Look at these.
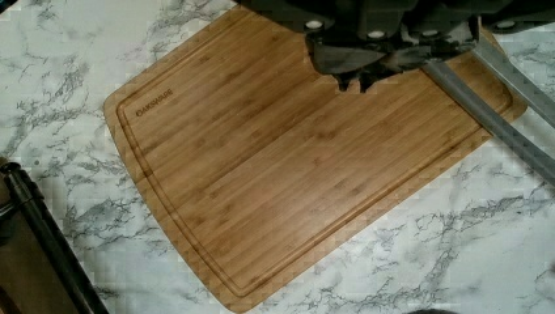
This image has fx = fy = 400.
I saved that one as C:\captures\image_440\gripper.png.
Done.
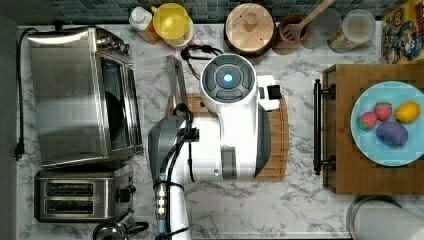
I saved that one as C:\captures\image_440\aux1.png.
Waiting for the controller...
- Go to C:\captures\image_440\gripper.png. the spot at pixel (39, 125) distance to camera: 495 millimetres
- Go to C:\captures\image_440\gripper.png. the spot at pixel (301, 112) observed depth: 454 millimetres
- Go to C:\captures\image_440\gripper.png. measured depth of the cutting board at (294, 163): 448 millimetres
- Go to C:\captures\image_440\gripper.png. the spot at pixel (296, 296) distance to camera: 450 millimetres
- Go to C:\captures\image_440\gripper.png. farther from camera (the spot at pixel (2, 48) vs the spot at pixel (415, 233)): the spot at pixel (2, 48)
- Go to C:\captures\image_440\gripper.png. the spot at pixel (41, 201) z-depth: 432 millimetres
